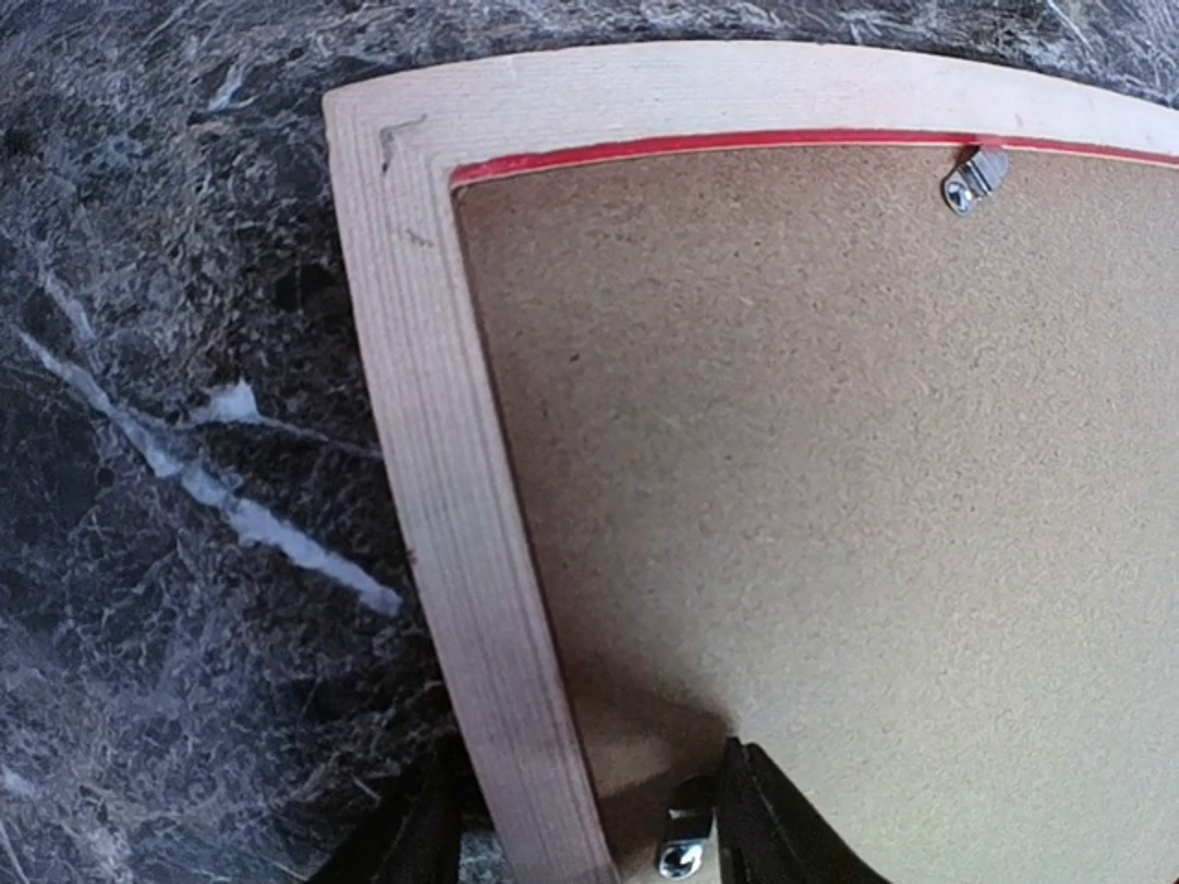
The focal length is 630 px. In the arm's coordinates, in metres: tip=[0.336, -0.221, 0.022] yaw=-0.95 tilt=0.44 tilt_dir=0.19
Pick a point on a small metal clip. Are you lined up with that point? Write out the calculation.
Small metal clip: at (693, 802)
Spot straight below the gripper: (588, 779)
Gap right in the picture: about 0.019 m
Gap up in the picture: about -0.008 m
Picture right, in the arm's axes = (cos(yaw), sin(yaw)) = (cos(-0.95), sin(-0.95)) = (0.582, -0.813)
Picture up, in the arm's axes = (-sin(yaw), cos(yaw)) = (0.813, 0.582)
Move = gap right * picture right + gap up * picture up = 0.019 * (0.582, -0.813) + (-0.008) * (0.813, 0.582) = (0.005, -0.020) m
Target = tip + move = (0.336, -0.221) + (0.005, -0.020) = (0.341, -0.241) m
Distance to move = sqrt(0.005^2 + (-0.020)^2) = 0.021 m
Lined up (within 0.02 m)? 0.021 >= 0.02, so no
